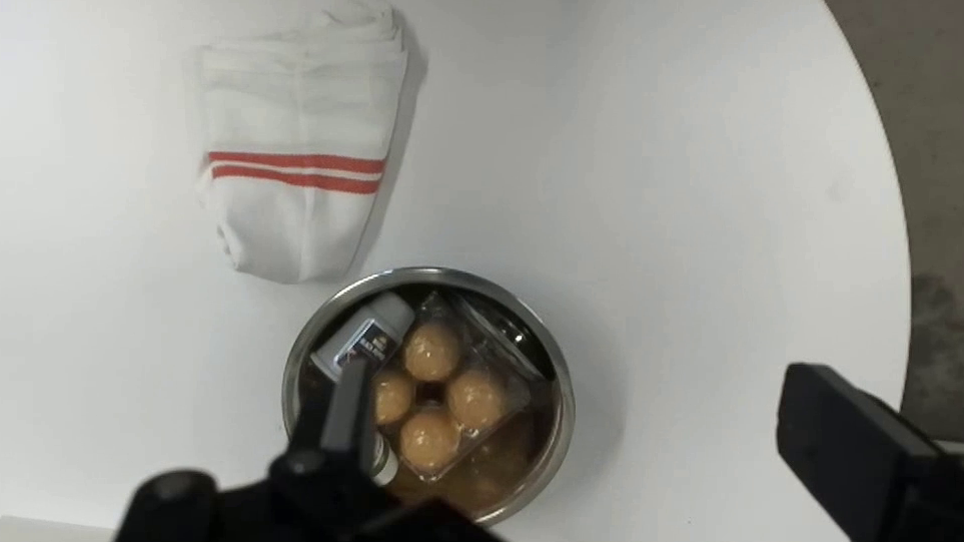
Does the striped white towel at 301,86 span less than 20cm in width?
Answer:
yes
Pretend the robot grabs the bowl at 507,470 and brings it to the striped white towel at 301,86. Does the gripper carry it left or right in the frame?
Answer:
left
The direction from the striped white towel at 301,86 to the bowl at 507,470 in the image: down or up?
Answer:
down
